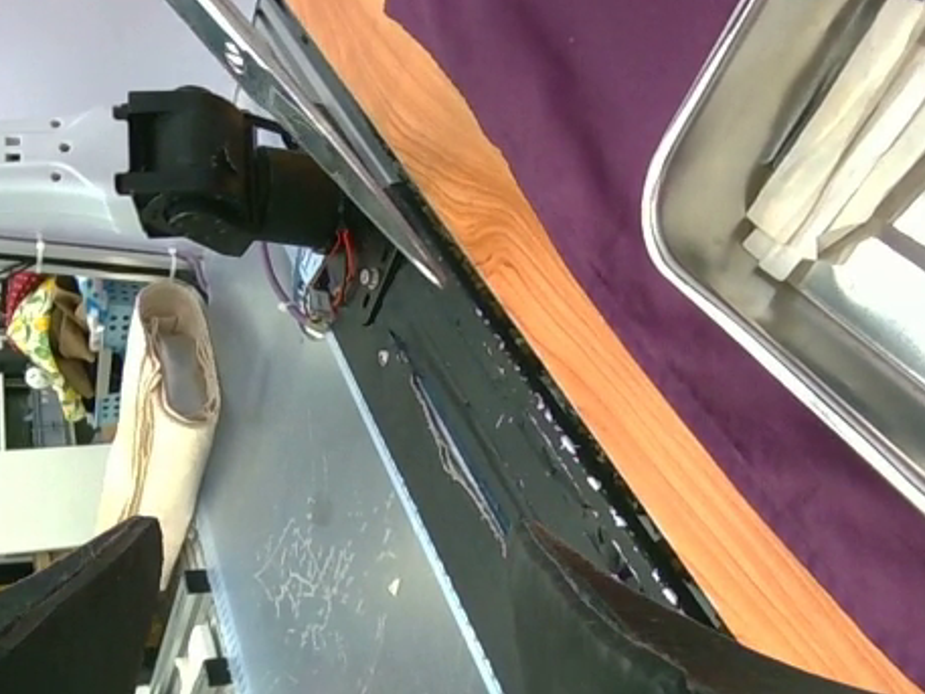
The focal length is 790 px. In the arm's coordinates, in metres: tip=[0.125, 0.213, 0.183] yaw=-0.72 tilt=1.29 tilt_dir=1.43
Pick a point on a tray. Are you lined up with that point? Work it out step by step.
Tray: pixel (889, 342)
Going straight down, the gripper lands at: (827, 521)
Offset right in the image ≈ 0.011 m
Offset up in the image ≈ 0.051 m
Image right, in the arm's axes = (cos(yaw), sin(yaw)) = (cos(-0.72), sin(-0.72)) = (0.752, -0.659)
Image up, in the arm's axes = (-sin(yaw), cos(yaw)) = (0.659, 0.752)
Move = offset right × image right + offset up × image up = 0.011 × (0.752, -0.659) + 0.051 × (0.659, 0.752) = (0.042, 0.031) m
Target = tip + move = (0.125, 0.213) + (0.042, 0.031) = (0.167, 0.244) m
Length of the move = √(0.042² + 0.031²) = 0.052 m
Lined up (within 0.02 m)? 0.052 ≥ 0.02, so no
